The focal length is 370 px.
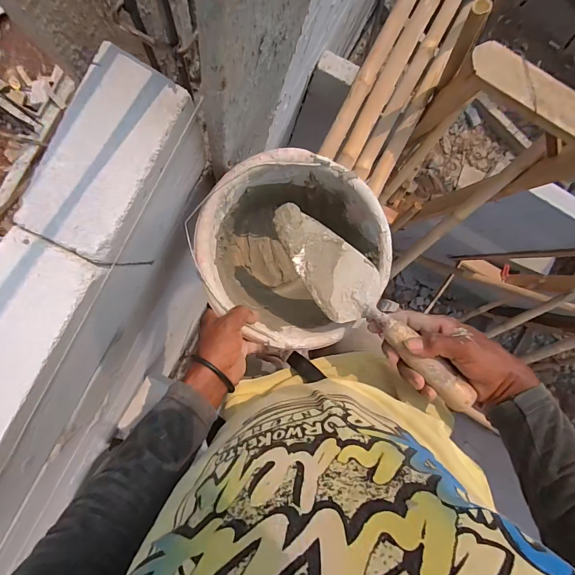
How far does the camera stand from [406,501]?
209 millimetres

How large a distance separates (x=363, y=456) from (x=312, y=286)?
0.23m

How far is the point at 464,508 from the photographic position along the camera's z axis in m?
0.20

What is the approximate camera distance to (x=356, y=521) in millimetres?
201

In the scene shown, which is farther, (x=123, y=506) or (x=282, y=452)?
(x=123, y=506)

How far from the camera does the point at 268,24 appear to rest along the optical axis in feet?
0.89

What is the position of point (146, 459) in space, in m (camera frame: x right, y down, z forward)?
(-0.134, 0.164, 0.346)

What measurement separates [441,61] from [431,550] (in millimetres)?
1608

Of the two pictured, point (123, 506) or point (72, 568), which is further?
point (123, 506)

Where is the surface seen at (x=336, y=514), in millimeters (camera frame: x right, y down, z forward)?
(27, 127, 207)

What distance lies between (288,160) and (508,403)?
1.204 feet

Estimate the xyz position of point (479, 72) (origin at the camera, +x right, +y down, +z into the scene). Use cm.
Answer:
(53.6, -60.0, 102.9)

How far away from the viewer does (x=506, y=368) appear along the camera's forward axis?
386mm

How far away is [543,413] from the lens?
1.211 ft

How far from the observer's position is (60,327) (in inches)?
11.22

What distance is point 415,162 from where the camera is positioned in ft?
5.01

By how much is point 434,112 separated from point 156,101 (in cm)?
132.3

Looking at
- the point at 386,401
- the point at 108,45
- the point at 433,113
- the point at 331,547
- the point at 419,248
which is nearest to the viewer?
the point at 331,547

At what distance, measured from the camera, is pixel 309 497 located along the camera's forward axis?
0.732 ft

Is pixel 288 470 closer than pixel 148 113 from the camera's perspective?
Yes

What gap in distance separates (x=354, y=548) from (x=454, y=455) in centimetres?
22.4

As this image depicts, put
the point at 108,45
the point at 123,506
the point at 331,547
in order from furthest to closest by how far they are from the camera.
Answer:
1. the point at 123,506
2. the point at 108,45
3. the point at 331,547

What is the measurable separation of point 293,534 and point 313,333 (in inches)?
12.07
